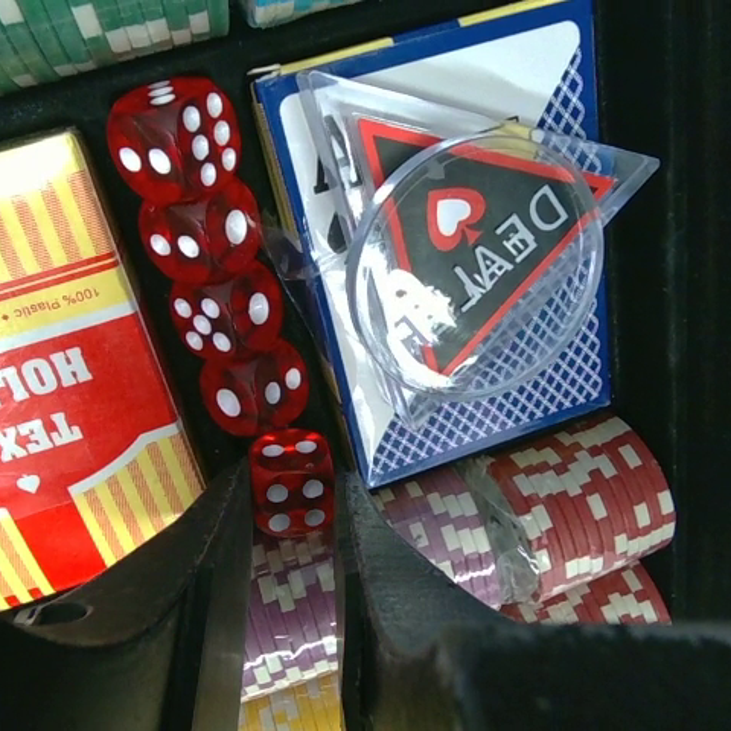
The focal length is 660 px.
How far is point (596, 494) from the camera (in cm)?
15.5
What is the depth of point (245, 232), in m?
0.13
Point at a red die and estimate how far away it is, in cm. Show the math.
Position in the image: (172, 121)
Endpoints: (113, 159), (237, 122)
Span in pixels = sqrt((237 - 113)^2 + (159 - 122)^2) = 129 px
True span: about 2.3 cm
Distance from the camera = focal length * true span / span in pixels = 660 * 2.3 / 129 = 11.8 cm
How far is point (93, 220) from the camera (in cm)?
11.6
